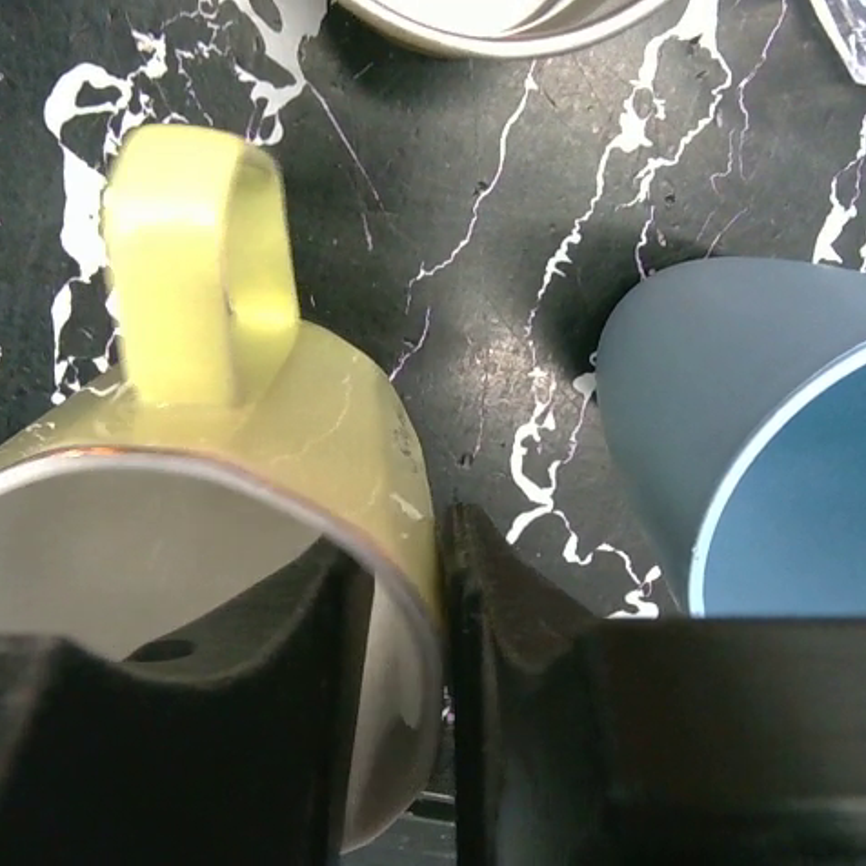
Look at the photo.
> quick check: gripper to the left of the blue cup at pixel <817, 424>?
Yes
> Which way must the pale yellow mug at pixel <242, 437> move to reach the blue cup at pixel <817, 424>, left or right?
Right
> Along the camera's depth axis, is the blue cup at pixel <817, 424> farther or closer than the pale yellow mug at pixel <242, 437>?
Farther
